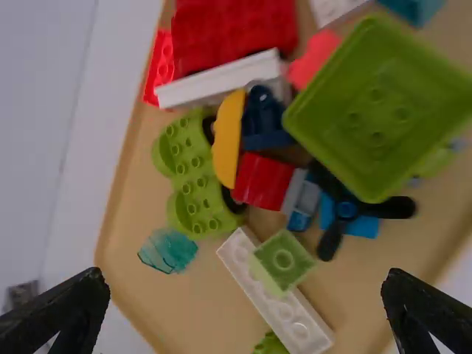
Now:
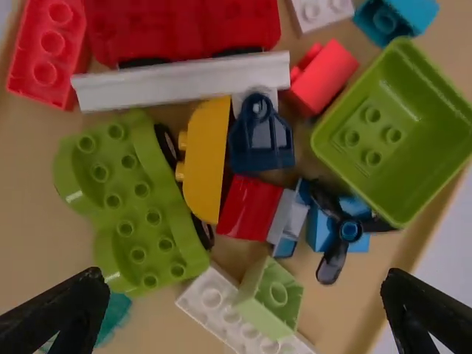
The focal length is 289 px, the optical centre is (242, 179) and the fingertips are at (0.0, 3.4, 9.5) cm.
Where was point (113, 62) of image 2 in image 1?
[181, 74]
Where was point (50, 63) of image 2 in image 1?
[161, 82]
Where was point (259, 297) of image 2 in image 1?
[258, 255]
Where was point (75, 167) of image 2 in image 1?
[161, 145]
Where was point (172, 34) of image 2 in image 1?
[215, 48]
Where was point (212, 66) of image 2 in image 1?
[228, 68]
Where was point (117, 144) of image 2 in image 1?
[184, 130]
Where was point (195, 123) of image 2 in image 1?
[220, 112]
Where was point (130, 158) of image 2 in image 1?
[189, 139]
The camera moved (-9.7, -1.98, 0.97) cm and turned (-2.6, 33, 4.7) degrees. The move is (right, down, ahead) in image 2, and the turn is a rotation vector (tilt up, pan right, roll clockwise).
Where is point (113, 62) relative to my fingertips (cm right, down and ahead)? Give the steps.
Same point in image 1: (181, 74)
Lens distortion: small
With the camera's turn undone = (181, 74) rotated by (2.6, -33, -4.7) degrees = (-66, 29)
Disparity in x = -66 - 113 = -179 px
Pixels from centre = -66 - 242 = -308 px
Depth = (focal length * move right - pixels from centre * move ahead) / disparity = (289 * (-9.7) - (-308) * 0.97) / (-179) = (-2803.3 - (-298.76)) / (-179) = -2504.54 / (-179) = 14.0 cm
Right of the camera = (x - centre x) * depth / focal length = (113 - 242) * 14.0 / 289 = -6.2 cm
Down from the camera = (y - centre y) * depth / focal length = (62 - 179) * 14.0 / 289 = -5.7 cm
Offset = (right, down, depth) - fingertips = (-6.2, -5.7, 14.0) - (0.0, 3.4, 9.5) = (-6.2, -9.1, 4.5) cm
Would closing now pinch that exact spot? no
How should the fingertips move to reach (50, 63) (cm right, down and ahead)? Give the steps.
Same point in image 1: (161, 82)
Lens distortion: small
With the camera's turn undone = (161, 82) rotated by (2.6, -33, -4.7) degrees = (-107, 36)
Disparity in x = -107 - 50 = -157 px
Pixels from centre = -107 - 242 = -349 px
Depth = (focal length * move right - pixels from centre * move ahead) / disparity = (289 * (-9.7) - (-349) * 0.97) / (-157) = (-2803.3 - (-338.53)) / (-157) = -2464.77 / (-157) = 15.7 cm
Right of the camera: about -10.6 cm
Down from the camera: about -6.4 cm
Offset = (right, down, depth) - fingertips = (-10.6, -6.4, 15.7) - (0.0, 3.4, 9.5) = (-10.6, -9.8, 6.2) cm
Would closing now pinch that exact spot? no
